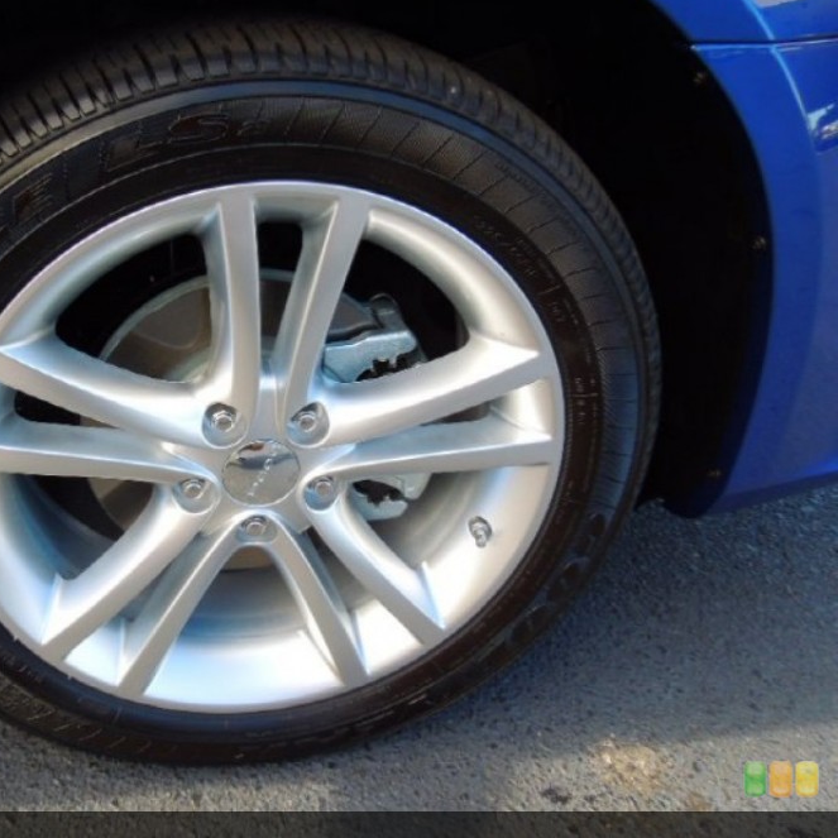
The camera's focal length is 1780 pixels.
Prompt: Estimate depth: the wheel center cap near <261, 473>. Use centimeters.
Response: 139.5cm

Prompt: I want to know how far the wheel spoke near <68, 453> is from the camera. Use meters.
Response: 1.368m

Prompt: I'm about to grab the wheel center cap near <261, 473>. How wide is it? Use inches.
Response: 2.4in

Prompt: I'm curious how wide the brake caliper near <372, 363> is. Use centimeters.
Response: 7.6cm

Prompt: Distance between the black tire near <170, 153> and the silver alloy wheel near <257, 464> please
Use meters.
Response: 0.265m

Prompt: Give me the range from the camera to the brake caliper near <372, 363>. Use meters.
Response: 1.457m

